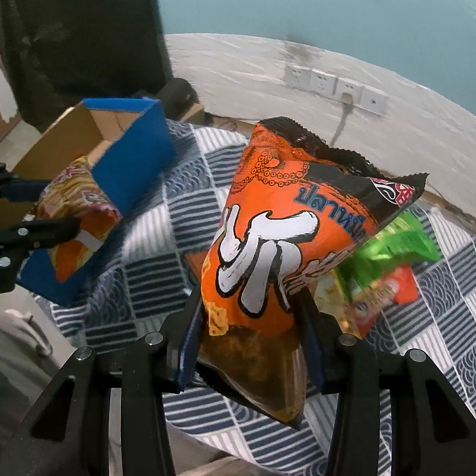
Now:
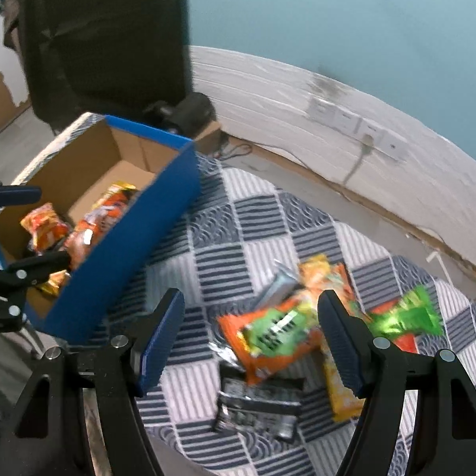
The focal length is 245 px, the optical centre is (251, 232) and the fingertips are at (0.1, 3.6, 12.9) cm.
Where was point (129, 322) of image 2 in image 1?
[107, 278]
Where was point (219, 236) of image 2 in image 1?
[191, 185]
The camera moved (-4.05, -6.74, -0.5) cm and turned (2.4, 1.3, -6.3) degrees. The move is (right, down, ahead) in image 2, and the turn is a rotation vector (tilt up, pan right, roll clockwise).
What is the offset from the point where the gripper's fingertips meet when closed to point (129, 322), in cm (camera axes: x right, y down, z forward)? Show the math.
In image 1: (107, 278)
Lens distortion: too large to triangulate
Depth ≈ 27.1 cm
Right of the camera ≈ -15.6 cm
Down from the camera ≈ 11.6 cm
From the fingertips = (right, down, depth) − fingertips = (-15.6, 11.6, 27.1) − (0.1, 3.6, 12.9) = (-15.7, 8.0, 14.2) cm
Would closing now pinch that exact spot? no
